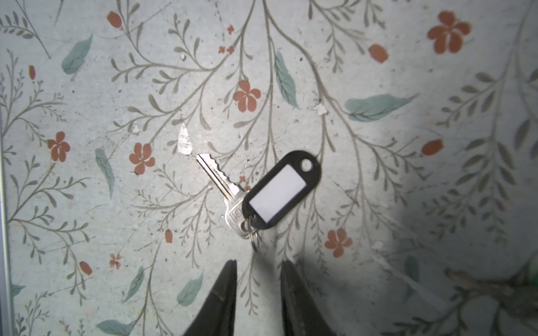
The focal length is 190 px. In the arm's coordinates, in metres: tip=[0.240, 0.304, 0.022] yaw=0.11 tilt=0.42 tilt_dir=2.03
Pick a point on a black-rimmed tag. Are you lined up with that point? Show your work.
Black-rimmed tag: pixel (281, 192)
Where the gripper would land: (260, 254)
Offset right in the image: about 0.011 m
Offset up in the image: about 0.035 m
Image right, in the arm's axes = (cos(yaw), sin(yaw)) = (cos(0.11), sin(0.11)) = (0.994, 0.110)
Image up, in the arm's axes = (-sin(yaw), cos(yaw)) = (-0.110, 0.994)
Move = offset right * image right + offset up * image up = 0.011 * (0.994, 0.110) + 0.035 * (-0.110, 0.994) = (0.007, 0.036) m
Goal = tip + move = (0.240, 0.304) + (0.007, 0.036) = (0.247, 0.340) m
Length of the move = sqrt(0.007^2 + 0.036^2) = 0.037 m
Lined up (within 0.02 m)? 0.037 >= 0.02, so no
